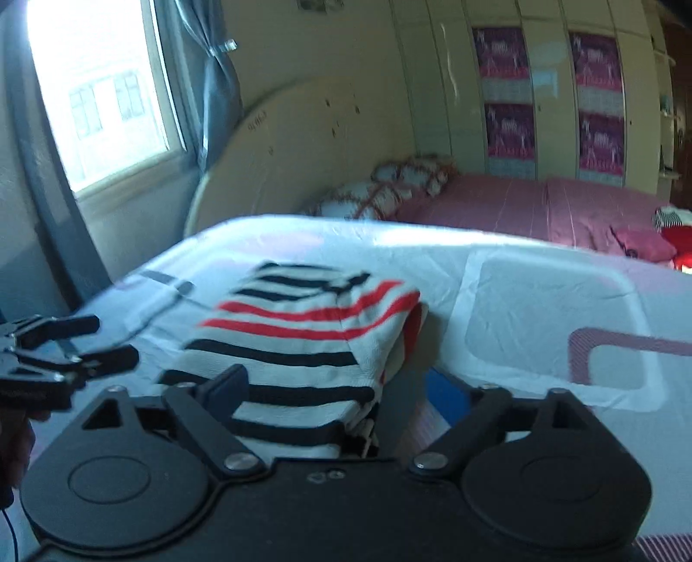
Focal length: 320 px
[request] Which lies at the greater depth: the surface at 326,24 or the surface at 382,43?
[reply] The surface at 382,43.
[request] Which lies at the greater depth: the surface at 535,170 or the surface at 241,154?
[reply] The surface at 535,170.
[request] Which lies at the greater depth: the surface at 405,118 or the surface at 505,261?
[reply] The surface at 405,118.
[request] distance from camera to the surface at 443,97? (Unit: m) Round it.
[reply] About 2.2 m.
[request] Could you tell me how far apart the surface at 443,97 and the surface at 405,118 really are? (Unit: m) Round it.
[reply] About 0.4 m.
